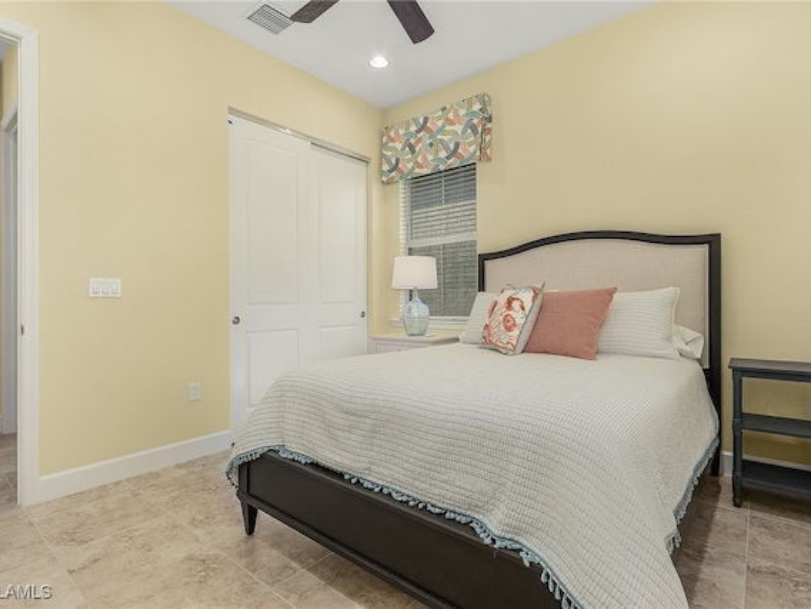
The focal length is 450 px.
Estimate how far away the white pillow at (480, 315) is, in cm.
291.8
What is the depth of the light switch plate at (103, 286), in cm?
248.7
